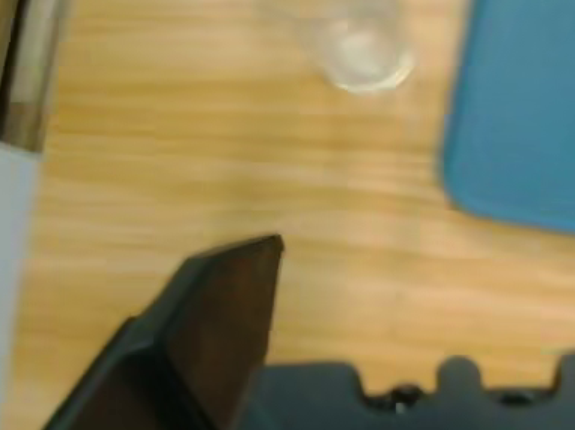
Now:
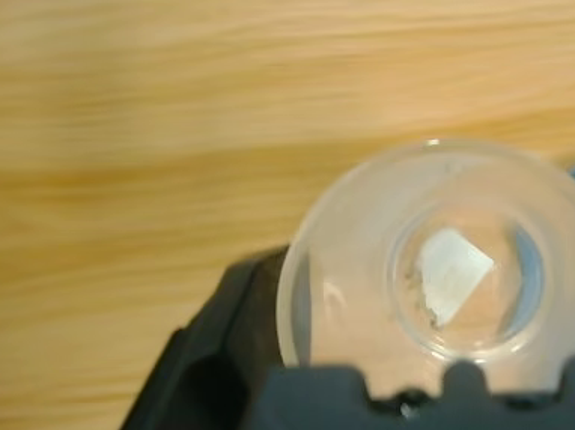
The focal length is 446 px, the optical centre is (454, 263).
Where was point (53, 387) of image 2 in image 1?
[138, 8]
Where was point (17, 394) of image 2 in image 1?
[115, 11]
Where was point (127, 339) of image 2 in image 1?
out of view
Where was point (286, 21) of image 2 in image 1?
out of view
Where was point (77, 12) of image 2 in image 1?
out of view
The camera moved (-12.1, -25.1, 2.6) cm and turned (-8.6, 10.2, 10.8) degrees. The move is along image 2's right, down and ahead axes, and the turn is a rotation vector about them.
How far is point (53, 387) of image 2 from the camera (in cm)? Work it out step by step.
In image 1: (138, 8)
Lens distortion: small
Without the rotation = (138, 8) rotated by (8.6, -10.2, -10.8) degrees = (-113, -55)
Shift in y = -55 − 387 = -442 px
Pixels from centre = -55 − 263 = -318 px
Depth = (focal length × move down − pixels from centre × move ahead) ÷ shift = (446 × (-25.1) − (-318) × 2.6) ÷ (-442) = (-11194.6 − (-826.8)) ÷ (-442) = -10367.8 ÷ (-442) = 23.5 cm
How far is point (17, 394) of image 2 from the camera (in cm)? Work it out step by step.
In image 1: (115, 11)
Lens distortion: too large to triangulate
Depth ≈ 23.0 cm
